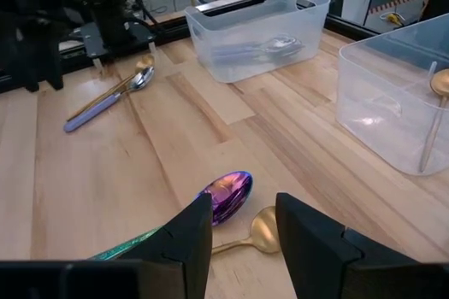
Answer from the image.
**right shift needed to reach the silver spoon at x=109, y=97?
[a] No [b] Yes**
a

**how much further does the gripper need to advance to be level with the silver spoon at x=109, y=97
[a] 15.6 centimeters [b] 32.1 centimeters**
b

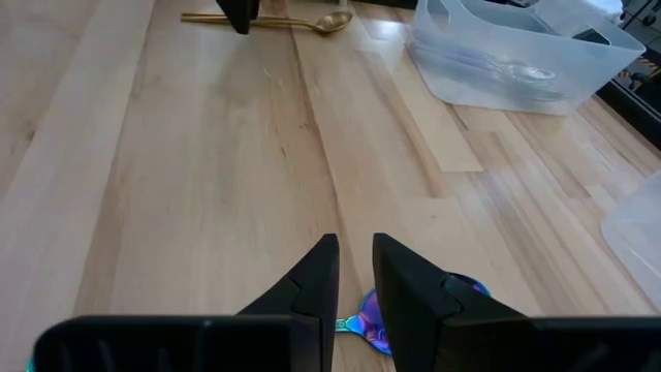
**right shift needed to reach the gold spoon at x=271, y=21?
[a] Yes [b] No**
b

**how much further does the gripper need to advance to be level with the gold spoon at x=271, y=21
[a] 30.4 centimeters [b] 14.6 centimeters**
a

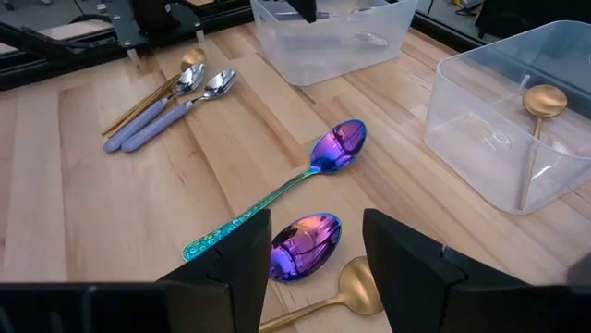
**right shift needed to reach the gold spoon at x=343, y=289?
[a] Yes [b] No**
a

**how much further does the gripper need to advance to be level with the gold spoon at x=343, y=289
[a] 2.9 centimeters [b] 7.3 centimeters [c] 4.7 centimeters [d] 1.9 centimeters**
b

